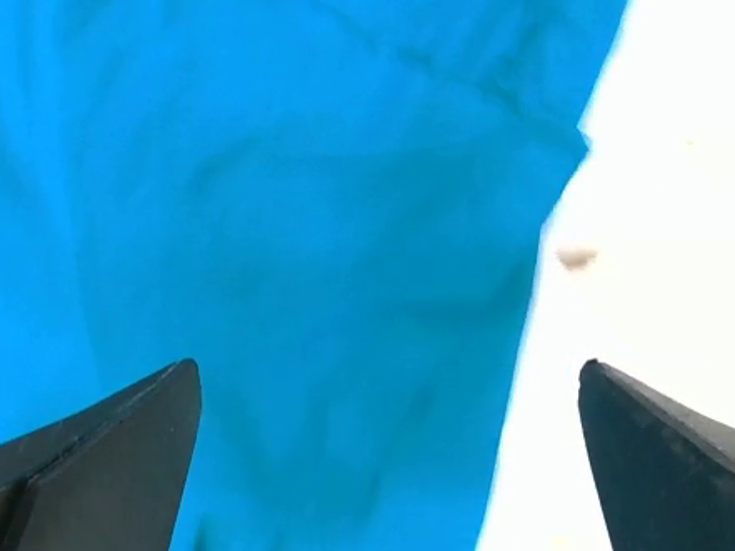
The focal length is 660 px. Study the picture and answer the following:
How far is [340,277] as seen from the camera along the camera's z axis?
233mm

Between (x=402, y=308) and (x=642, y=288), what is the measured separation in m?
0.087

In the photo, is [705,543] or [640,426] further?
[640,426]

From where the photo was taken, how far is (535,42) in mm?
223

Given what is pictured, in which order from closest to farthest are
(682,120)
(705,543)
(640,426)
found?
(705,543)
(640,426)
(682,120)

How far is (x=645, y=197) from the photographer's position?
8.95 inches

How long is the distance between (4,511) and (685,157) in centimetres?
22.4

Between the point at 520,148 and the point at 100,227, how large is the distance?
15.3 cm

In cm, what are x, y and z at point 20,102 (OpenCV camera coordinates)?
(-12.3, -6.2, 23.9)

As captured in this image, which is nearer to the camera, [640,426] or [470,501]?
[640,426]

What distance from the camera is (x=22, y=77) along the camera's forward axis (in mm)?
237

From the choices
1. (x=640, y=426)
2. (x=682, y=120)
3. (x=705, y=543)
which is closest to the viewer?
(x=705, y=543)

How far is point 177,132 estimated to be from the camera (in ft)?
0.769

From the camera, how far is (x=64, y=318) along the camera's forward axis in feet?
0.811

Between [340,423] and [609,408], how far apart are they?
0.131 m

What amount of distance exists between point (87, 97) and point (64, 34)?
2.2 cm

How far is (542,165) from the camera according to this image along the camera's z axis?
0.745 ft

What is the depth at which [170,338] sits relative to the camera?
0.797 feet

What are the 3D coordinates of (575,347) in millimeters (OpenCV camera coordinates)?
(76, 26, 236)

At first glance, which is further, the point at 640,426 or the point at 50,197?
the point at 50,197

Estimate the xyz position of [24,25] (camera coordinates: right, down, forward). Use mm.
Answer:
(-119, -87, 234)

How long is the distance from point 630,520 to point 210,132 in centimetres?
18.3

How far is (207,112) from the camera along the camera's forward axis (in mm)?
233
